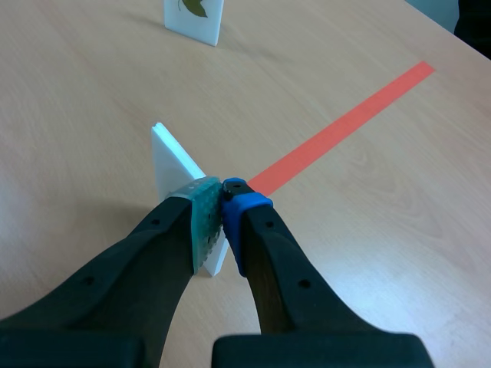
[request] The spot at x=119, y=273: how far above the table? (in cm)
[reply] 14.9
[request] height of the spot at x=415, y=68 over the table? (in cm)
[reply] 0.0
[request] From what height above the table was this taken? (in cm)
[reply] 22.2
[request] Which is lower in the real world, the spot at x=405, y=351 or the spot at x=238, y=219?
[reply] spot at x=238, y=219
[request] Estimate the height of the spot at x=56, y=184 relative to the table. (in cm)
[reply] 0.0
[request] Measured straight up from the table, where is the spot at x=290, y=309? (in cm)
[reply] 16.0
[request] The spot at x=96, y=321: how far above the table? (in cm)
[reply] 15.4
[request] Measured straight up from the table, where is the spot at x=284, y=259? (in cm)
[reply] 15.0
